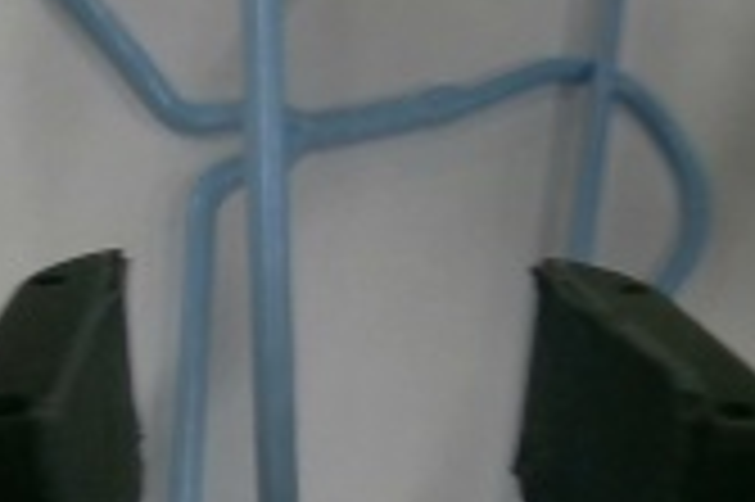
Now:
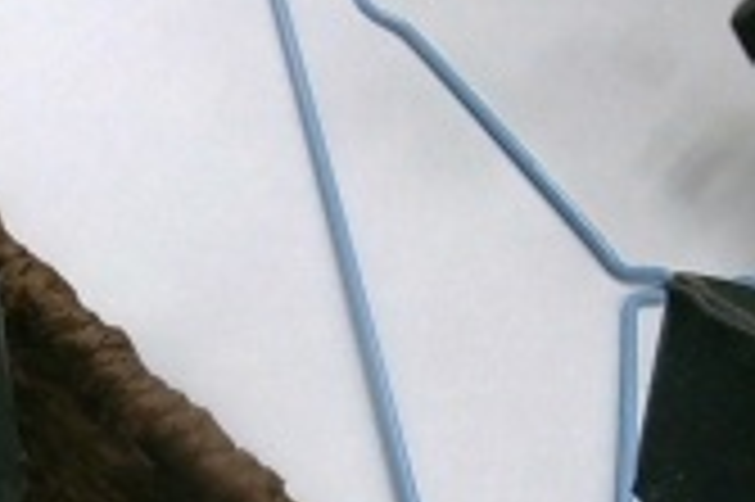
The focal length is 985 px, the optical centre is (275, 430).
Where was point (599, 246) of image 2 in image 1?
[128, 75]
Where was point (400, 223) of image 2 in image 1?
out of view
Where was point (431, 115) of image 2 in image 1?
out of view
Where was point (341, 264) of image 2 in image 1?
out of view
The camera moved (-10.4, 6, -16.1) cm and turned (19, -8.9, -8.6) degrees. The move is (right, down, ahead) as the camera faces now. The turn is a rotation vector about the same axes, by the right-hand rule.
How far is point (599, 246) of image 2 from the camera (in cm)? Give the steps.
Match in image 1: (128, 75)
Lens distortion: small
Without the rotation = (128, 75) rotated by (-19, 8.9, 8.6) degrees = (314, 411)
Parallax in x = 314 - 599 = -285 px
Pixels from centre = 314 - 275 = 39 px
Depth = (focal length * move right - pixels from centre * move ahead) / parallax = (985 * (-10.4) - 39 * (-16.1)) / (-285) = (-10244 - (-627.9)) / (-285) = -9616.1 / (-285) = 33.7 cm
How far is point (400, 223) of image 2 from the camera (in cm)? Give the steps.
Match in image 1: out of view, so can't triangulate
Depth by eye ~ 32.2 cm
